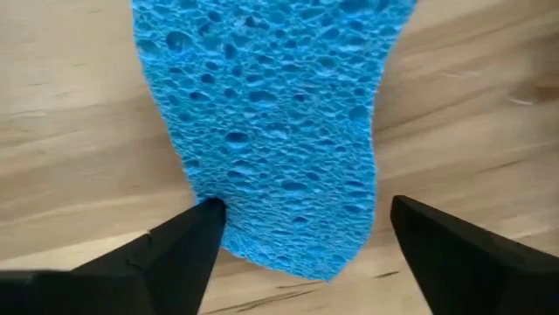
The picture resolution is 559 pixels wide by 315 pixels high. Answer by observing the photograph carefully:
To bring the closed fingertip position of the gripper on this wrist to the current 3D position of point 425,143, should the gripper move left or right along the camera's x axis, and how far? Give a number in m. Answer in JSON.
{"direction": "right", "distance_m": 0.045}

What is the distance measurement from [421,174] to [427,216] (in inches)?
1.35

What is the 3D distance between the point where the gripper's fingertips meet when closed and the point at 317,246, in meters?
0.015

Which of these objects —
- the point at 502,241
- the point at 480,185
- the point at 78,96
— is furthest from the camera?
the point at 480,185

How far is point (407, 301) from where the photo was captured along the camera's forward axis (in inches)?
5.26

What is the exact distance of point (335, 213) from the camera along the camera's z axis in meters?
0.094

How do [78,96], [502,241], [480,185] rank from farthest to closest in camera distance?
[480,185], [78,96], [502,241]

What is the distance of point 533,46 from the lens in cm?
9.6

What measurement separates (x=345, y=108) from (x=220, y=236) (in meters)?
0.063

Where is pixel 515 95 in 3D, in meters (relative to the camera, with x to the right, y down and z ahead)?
(0.085, -0.023, 0.102)

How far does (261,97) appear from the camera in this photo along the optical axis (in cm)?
7.8

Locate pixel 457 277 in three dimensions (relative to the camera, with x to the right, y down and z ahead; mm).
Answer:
(45, 31, 72)

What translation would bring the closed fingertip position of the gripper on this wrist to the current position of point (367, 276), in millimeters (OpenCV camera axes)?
(28, 35, 19)

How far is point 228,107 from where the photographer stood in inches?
3.14

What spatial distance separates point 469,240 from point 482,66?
66mm

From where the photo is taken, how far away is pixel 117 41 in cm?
8.5

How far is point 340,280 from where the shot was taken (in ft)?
0.419

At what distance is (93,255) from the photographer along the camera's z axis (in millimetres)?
112

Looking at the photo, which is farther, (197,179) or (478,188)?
(478,188)

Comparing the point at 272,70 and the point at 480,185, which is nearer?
the point at 272,70

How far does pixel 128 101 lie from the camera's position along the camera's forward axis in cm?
9.1

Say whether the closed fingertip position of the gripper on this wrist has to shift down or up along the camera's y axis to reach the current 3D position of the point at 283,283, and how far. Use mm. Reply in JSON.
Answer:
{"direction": "down", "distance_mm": 37}

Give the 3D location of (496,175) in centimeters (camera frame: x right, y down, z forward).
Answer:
(8.7, 0.7, 11.3)

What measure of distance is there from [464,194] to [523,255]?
60 millimetres

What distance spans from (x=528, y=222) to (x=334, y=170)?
10.1cm

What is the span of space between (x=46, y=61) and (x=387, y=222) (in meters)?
0.136
